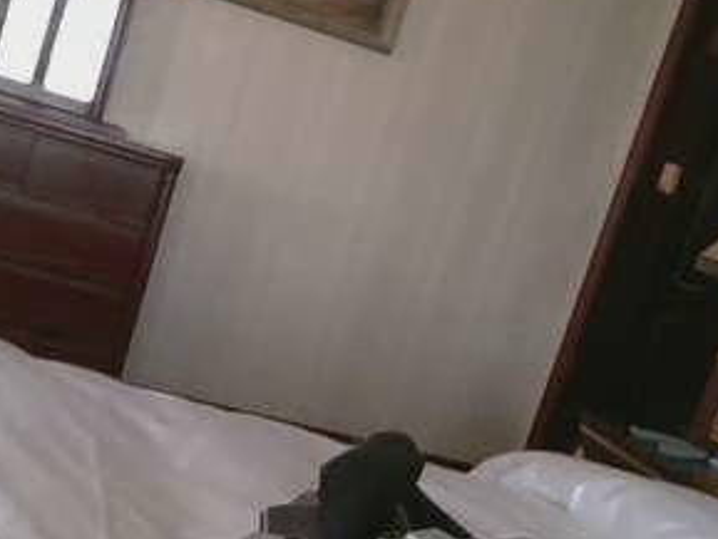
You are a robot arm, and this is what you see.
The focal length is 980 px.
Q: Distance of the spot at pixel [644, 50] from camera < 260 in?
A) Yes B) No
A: A)
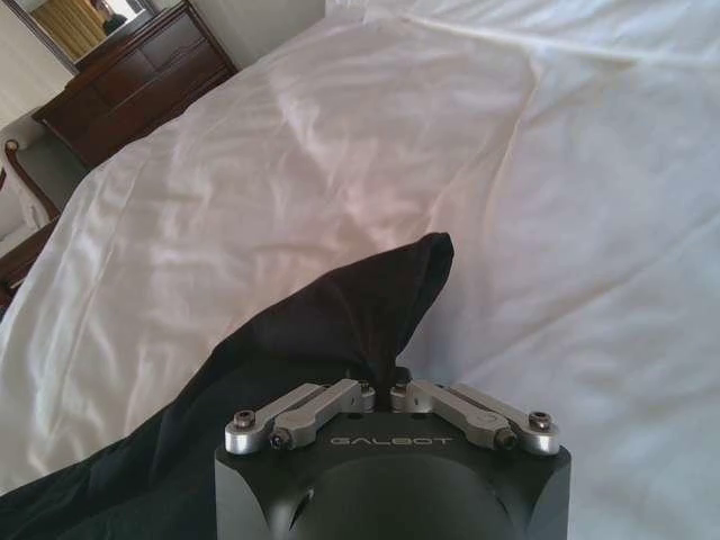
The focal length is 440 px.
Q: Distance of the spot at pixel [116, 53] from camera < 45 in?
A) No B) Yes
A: A)
